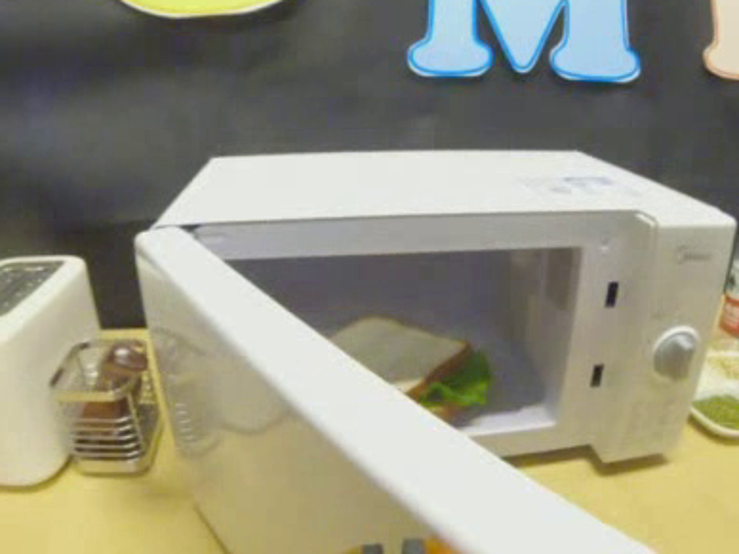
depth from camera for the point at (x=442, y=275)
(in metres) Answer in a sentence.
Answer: Seen from the camera, the point at (x=442, y=275) lies at a depth of 0.627 metres.
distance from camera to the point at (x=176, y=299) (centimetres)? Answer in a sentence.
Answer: Seen from the camera, the point at (x=176, y=299) lies at a depth of 28.3 centimetres.
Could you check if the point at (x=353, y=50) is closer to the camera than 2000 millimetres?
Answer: yes
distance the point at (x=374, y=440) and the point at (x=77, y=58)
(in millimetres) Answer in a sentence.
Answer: distance from the point at (x=374, y=440) to the point at (x=77, y=58) is roughly 711 millimetres
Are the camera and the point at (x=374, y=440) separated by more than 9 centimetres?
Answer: yes
